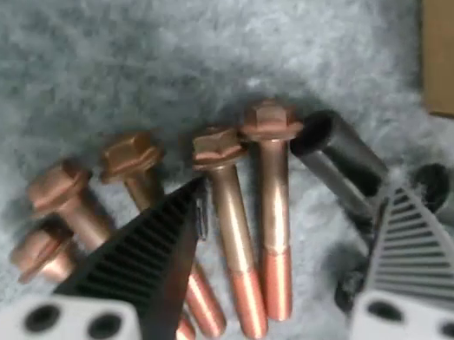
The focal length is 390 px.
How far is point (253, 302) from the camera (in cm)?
13.0
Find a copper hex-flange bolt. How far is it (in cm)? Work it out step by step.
Position in the image: (58, 190)
Edges: (52, 166), (82, 243)
Apparent size = sqrt((82 - 52)^2 + (243 - 166)^2) = 83 px
Actual size: about 2.5 cm
Depth = focal length * actual size / apparent size = 390 * 2.5 / 83 = 11.7 cm
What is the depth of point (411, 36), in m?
0.116
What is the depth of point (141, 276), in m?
0.090
